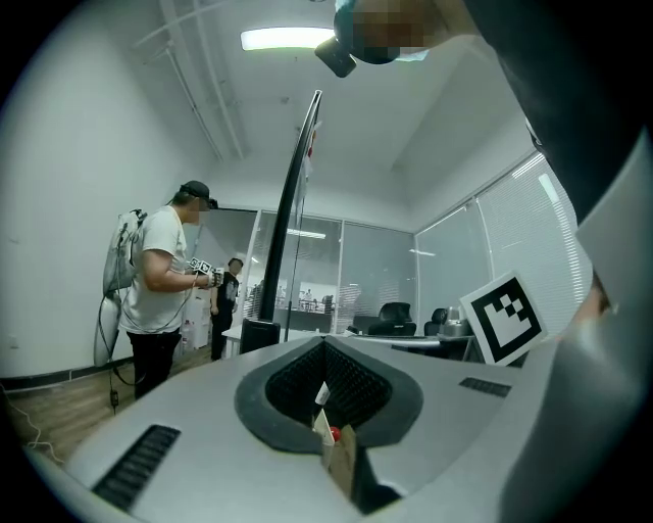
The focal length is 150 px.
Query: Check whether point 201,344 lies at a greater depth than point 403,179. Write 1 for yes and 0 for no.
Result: 0
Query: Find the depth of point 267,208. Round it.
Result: Roughly 2.2 m.
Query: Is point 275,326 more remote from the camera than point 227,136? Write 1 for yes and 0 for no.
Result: 0
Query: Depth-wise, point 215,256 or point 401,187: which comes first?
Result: Point 215,256.
